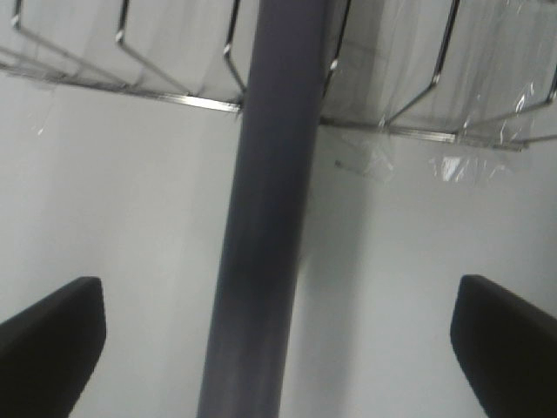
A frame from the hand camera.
**Question:** How big is the gap between the gripper tips and the brush handle in inches? No need to be exact.
**Answer:** approximately 2 inches

